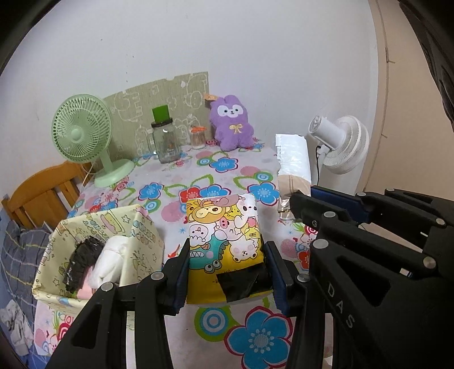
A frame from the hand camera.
Q: How far back from the lens is the pale fabric bin in metres?
A: roughly 0.229 metres
Q: Measured side to side, is the purple plush bunny larger than 0.05 metres? (Y/N)
A: Y
Q: Kindly provide the distance between the yellow cartoon-print tissue pack at (224, 238) and the pale fabric bin at (94, 227). Use metres.
A: roughly 0.258 metres
